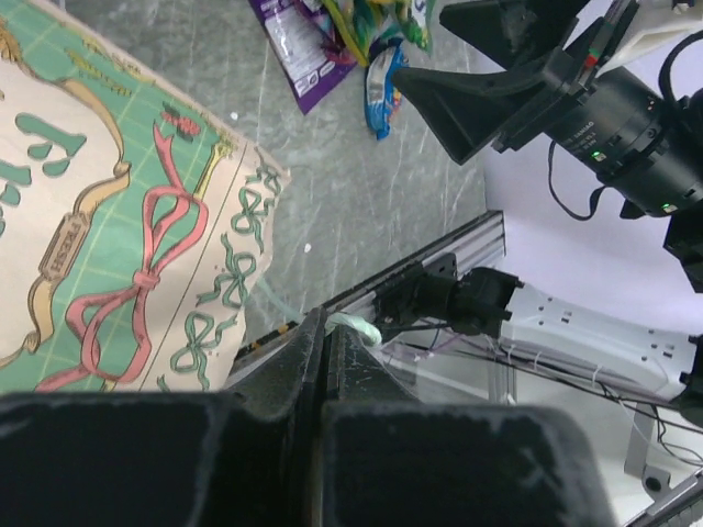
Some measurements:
| farther from lens, the surface at x=386, y=276 or the surface at x=607, y=290 | the surface at x=607, y=290 |
| deeper object, the surface at x=246, y=129 vs the surface at x=416, y=314 | the surface at x=416, y=314 |
| the surface at x=434, y=205 depth beyond the surface at x=349, y=184 | 0.14 metres |
| estimated depth of the surface at x=277, y=63 | 0.43 metres |
| the surface at x=349, y=184 → the surface at x=434, y=205 length | 0.19 metres |
